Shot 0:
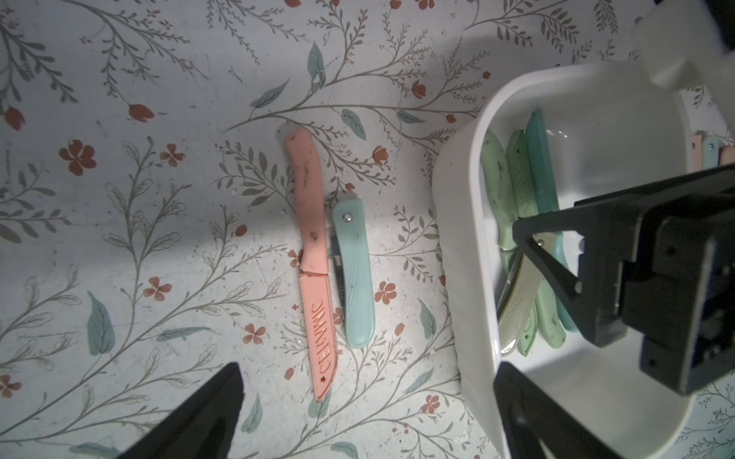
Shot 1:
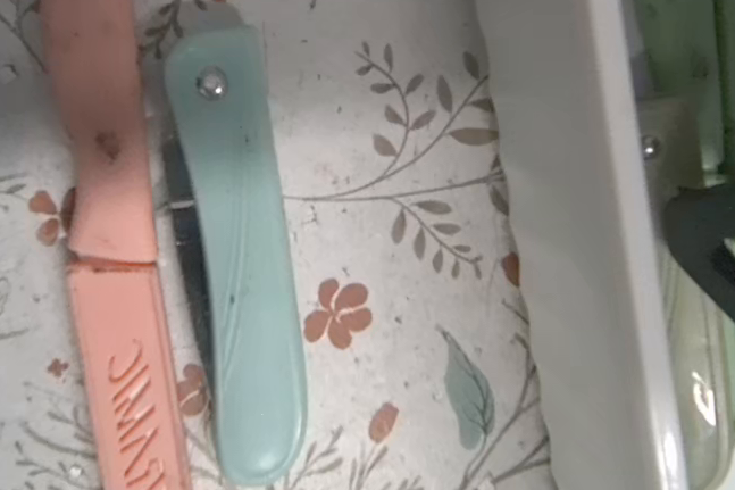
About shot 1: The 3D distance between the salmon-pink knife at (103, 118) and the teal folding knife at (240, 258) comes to 1.6 inches.
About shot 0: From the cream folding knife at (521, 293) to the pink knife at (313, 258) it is 6.6 inches.
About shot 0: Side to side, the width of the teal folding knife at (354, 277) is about 0.8 inches.
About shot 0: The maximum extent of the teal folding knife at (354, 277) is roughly 3.8 inches.
